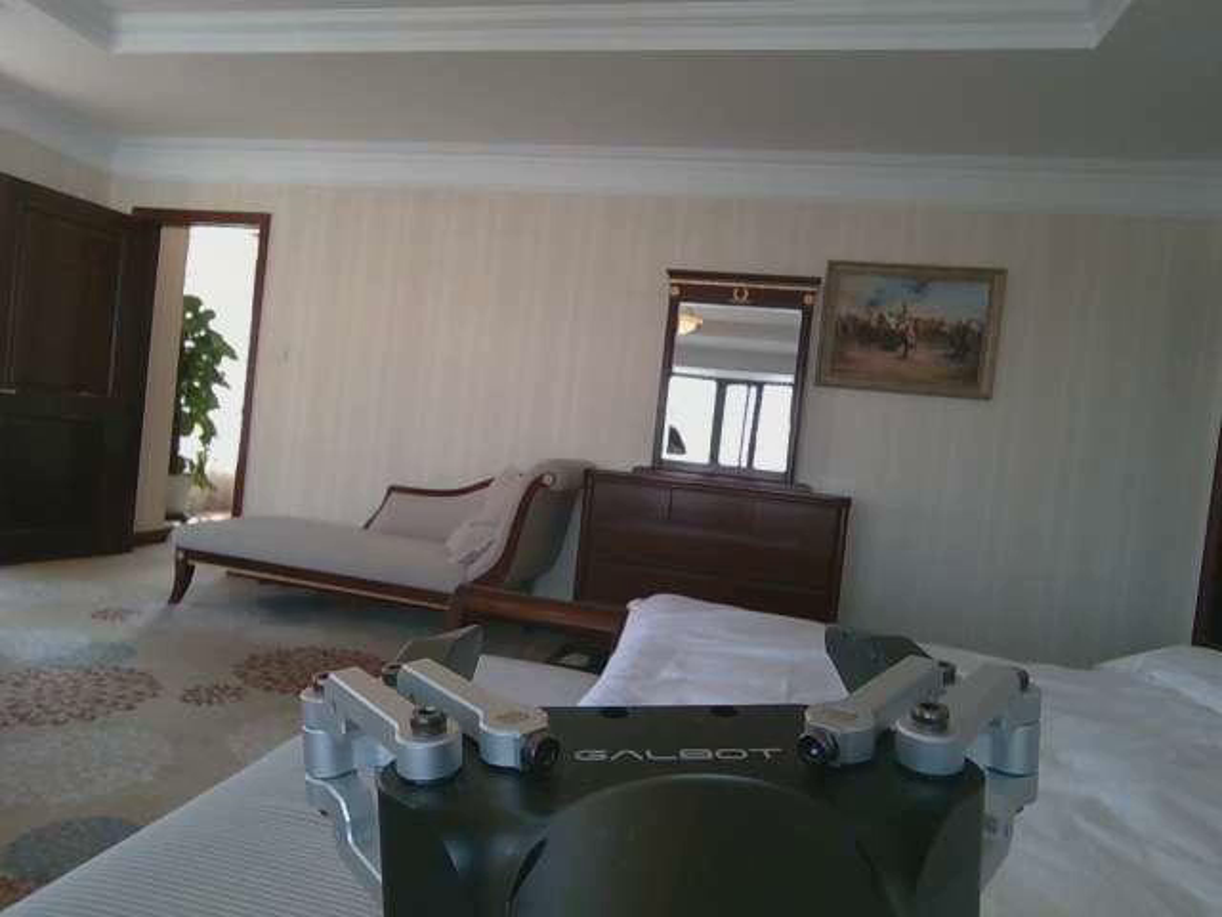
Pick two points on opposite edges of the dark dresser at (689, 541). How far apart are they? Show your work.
Real span ≈ 112.2 cm
Endpoints: (581, 533), (842, 553)
Apparent span = sqrt((842 - 581)^2 + (553 - 533)^2) = 262 px
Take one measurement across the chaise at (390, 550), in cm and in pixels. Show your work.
Real span ≈ 187.1 cm
Endpoints: (173, 585), (568, 523)
Apparent span = sqrt((568 - 173)^2 + (585 - 523)^2) = 400 px
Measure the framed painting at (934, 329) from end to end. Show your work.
Real span ≈ 78.9 cm
Endpoints: (821, 320), (996, 335)
Apparent span = sqrt((996 - 821)^2 + (335 - 320)^2) = 176 px
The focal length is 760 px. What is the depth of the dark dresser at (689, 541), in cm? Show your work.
Distance from the camera = focal length * real span / apparent span = 760 * 112.2 / 262 = 325.5 cm
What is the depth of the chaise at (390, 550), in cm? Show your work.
Distance from the camera = focal length * real span / apparent span = 760 * 187.1 / 400 = 355.5 cm
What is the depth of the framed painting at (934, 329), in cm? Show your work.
Distance from the camera = focal length * real span / apparent span = 760 * 78.9 / 176 = 340.7 cm
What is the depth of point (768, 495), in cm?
319.7
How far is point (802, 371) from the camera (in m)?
3.586
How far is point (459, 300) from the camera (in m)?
3.978
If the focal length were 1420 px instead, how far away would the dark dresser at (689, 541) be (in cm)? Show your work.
Distance from the camera = focal length * real span / apparent span = 1420 * 112.2 / 262 = 608.1 cm
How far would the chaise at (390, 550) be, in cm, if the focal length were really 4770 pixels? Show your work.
Distance from the camera = focal length * real span / apparent span = 4770 * 187.1 / 400 = 2231.2 cm
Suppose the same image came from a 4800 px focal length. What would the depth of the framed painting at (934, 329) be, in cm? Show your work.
Distance from the camera = focal length * real span / apparent span = 4800 * 78.9 / 176 = 2151.8 cm
